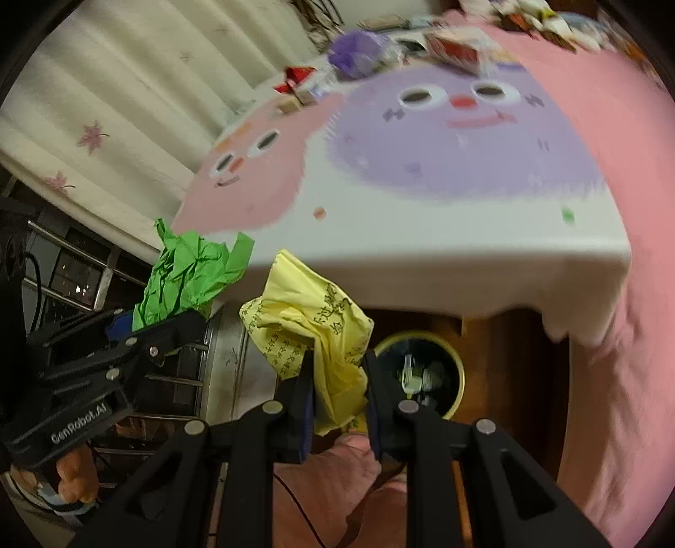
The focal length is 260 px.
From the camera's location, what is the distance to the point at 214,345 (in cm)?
72.4

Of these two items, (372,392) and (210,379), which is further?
(210,379)

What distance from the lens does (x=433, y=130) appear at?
0.733ft

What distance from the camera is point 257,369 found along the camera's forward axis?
2.557ft

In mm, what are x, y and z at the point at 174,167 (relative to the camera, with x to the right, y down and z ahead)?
(-345, -258, 419)

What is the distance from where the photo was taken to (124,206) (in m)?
0.332

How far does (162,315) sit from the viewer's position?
125 mm

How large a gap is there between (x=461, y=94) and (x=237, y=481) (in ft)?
1.258

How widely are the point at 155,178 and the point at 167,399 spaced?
589 mm

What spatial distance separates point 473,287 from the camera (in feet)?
0.705

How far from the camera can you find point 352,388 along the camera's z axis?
96 mm

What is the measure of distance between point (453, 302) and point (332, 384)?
0.674 ft

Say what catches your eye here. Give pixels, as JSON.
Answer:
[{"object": "yellow-rimmed bin", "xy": [457, 370]}]

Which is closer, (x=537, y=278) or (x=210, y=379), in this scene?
(x=537, y=278)

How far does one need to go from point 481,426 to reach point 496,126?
0.907ft

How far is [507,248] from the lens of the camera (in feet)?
0.521

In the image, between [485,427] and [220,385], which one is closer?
[485,427]

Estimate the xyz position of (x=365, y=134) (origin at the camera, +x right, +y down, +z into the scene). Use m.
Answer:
(0.031, -0.183, 0.264)
